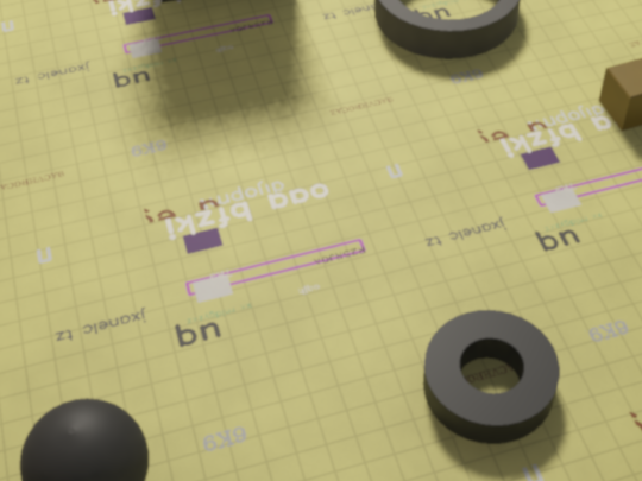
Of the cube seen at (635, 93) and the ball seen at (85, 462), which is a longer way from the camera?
the cube
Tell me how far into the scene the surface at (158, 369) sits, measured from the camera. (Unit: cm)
approximately 54.7cm
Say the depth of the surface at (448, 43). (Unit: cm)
approximately 67.6cm
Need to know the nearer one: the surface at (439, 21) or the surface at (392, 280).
the surface at (392, 280)
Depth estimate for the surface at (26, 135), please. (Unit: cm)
approximately 65.6cm
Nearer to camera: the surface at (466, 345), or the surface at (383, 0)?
the surface at (466, 345)
